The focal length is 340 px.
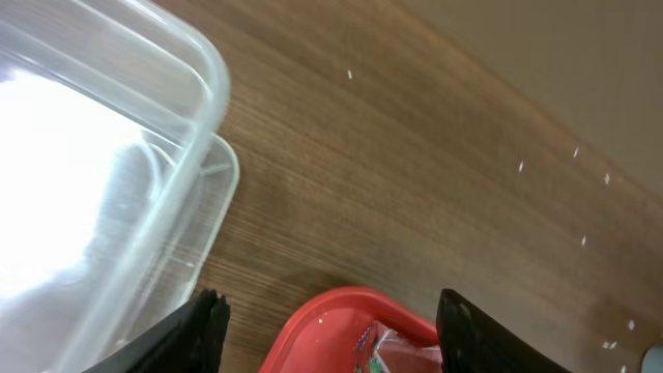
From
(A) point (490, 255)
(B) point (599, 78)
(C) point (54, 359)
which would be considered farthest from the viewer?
(B) point (599, 78)

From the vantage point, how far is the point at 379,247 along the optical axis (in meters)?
0.24

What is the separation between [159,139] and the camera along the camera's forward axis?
0.20 m

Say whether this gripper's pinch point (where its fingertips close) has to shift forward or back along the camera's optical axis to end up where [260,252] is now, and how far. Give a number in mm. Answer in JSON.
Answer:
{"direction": "forward", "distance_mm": 115}

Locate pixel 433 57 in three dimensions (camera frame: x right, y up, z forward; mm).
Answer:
(89, 113, 292)

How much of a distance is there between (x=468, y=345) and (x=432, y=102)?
0.24 meters

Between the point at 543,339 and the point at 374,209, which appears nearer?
the point at 374,209

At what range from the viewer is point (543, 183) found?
1.025 ft

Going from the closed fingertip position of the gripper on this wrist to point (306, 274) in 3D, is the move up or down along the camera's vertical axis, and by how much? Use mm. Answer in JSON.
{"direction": "down", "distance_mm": 22}

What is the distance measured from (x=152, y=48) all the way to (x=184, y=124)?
53 millimetres

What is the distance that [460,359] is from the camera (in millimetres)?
79

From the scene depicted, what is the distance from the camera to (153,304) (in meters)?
0.18

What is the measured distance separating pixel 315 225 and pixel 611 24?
34.8 cm

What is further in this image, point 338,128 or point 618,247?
point 618,247

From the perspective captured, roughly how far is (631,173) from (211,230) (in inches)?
16.36

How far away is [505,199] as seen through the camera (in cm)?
29.2

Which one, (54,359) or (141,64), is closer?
(54,359)

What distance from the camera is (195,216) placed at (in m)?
0.20

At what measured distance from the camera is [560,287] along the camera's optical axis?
297 mm

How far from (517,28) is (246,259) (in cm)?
29.2

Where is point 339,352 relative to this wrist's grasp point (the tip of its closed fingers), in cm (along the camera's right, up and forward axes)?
(0.6, -7.2, 11.8)

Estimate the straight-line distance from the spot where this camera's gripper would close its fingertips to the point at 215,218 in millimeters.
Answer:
129

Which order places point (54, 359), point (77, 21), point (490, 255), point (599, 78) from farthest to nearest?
1. point (599, 78)
2. point (490, 255)
3. point (77, 21)
4. point (54, 359)

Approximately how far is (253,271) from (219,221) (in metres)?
0.04

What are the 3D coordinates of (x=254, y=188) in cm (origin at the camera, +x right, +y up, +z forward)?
(-5.0, -0.1, 21.6)

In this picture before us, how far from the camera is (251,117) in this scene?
0.22 m

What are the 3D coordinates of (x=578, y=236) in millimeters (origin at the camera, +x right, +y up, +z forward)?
(235, -47, 317)
